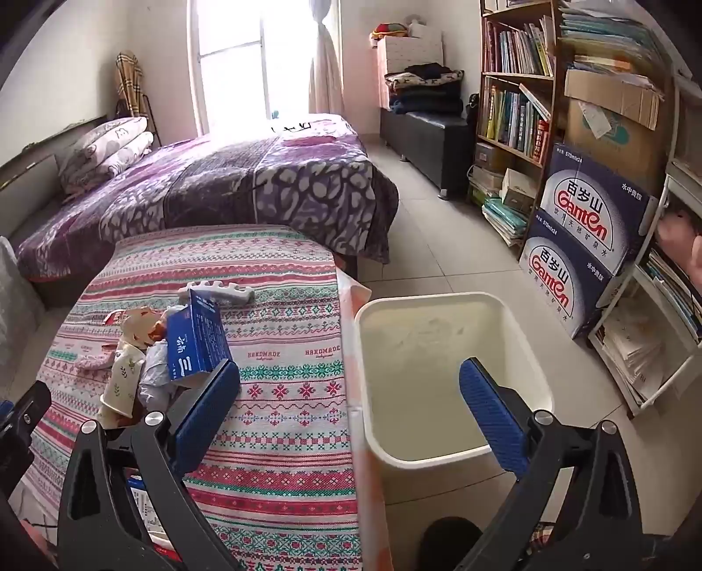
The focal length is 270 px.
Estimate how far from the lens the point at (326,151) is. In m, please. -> 0.664m
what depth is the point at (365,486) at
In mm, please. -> 193mm
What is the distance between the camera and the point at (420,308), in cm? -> 37.1cm
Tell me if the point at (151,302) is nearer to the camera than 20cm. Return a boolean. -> False
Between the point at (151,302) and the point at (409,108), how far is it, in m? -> 1.771m
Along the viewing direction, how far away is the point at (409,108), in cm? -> 146.4cm
